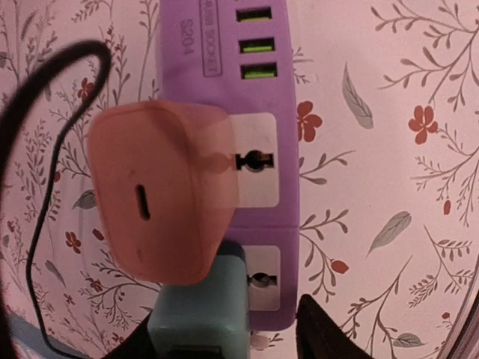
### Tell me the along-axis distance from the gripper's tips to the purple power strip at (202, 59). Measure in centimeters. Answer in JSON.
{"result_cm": 3.0}

